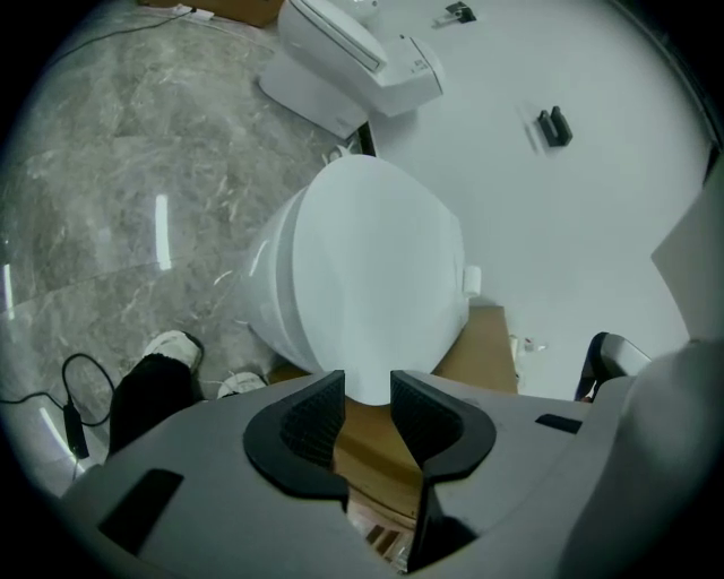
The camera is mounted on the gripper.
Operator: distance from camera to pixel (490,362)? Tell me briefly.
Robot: Maybe 36 cm.
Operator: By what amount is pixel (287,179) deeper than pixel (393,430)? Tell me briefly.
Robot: It's 32 cm deeper.
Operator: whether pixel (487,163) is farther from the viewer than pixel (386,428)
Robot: Yes
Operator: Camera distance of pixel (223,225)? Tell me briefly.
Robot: Estimated at 41 cm.
